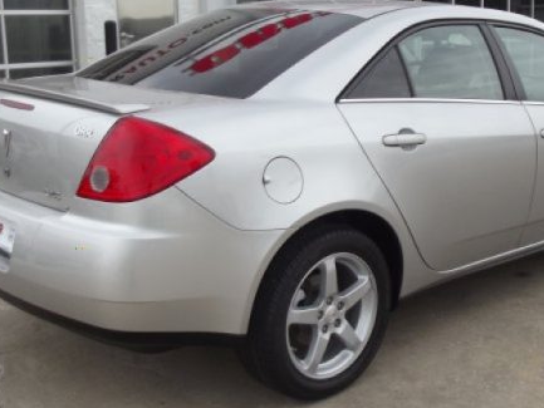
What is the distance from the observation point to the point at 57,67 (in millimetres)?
10937

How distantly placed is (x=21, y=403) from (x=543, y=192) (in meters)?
2.57

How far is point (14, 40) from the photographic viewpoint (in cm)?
1043

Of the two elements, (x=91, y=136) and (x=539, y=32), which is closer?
(x=91, y=136)

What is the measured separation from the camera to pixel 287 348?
3.01 metres

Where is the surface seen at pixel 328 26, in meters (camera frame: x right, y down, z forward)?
(0.24, -0.76, 3.52)

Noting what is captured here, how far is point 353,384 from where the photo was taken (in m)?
3.35

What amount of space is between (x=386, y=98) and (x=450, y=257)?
31.8 inches

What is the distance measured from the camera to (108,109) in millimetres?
2861

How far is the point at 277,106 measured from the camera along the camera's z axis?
120 inches

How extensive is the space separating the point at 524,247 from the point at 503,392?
3.41 ft

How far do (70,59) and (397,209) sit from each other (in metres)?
8.54

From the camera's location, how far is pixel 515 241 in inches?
157

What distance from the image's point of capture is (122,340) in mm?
2821

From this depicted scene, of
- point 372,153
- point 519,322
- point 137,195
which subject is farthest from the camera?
point 519,322

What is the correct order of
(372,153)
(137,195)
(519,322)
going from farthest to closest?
(519,322)
(372,153)
(137,195)

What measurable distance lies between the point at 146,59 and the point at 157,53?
6cm

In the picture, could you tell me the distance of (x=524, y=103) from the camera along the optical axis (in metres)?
3.96

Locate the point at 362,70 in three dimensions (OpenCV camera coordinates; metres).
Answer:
(0.37, -0.54, 3.34)

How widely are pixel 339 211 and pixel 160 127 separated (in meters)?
0.77

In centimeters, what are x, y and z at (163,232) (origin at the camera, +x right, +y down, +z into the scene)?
(-35, 9, 271)

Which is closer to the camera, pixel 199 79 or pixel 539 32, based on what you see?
pixel 199 79

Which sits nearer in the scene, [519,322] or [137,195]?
[137,195]
